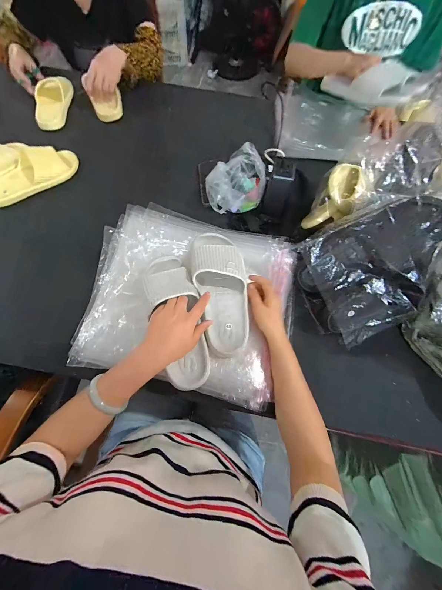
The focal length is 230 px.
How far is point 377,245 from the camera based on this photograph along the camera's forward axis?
41.3cm

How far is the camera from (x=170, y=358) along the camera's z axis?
1.243 ft

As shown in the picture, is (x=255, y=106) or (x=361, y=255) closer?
(x=361, y=255)

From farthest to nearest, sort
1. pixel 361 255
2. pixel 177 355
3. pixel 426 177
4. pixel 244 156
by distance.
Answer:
1. pixel 244 156
2. pixel 426 177
3. pixel 361 255
4. pixel 177 355

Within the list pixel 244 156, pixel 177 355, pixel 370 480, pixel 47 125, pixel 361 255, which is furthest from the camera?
pixel 370 480

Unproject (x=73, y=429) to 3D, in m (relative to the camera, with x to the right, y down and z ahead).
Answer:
(-0.219, 0.200, 0.350)

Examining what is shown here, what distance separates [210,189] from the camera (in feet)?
1.944

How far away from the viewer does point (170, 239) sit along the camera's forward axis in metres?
0.538

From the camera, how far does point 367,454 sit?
0.926 metres

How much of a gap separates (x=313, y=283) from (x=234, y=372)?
0.247 meters

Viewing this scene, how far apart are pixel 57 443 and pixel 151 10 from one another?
5.654 feet

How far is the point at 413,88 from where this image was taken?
26.08 inches

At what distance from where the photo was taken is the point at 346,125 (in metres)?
0.835

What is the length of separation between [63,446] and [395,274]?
23.60 inches

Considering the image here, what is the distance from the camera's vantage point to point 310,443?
383 mm

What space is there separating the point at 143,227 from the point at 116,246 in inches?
2.79

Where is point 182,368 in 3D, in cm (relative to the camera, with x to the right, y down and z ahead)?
(-6.8, 13.1, 41.8)

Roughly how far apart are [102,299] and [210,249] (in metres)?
0.246

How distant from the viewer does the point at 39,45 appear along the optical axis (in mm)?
925

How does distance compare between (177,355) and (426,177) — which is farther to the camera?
(426,177)

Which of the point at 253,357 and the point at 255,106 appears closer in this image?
the point at 253,357

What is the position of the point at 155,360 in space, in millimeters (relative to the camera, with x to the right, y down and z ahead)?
(-104, 103, 372)

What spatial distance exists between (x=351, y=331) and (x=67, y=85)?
1.135 meters
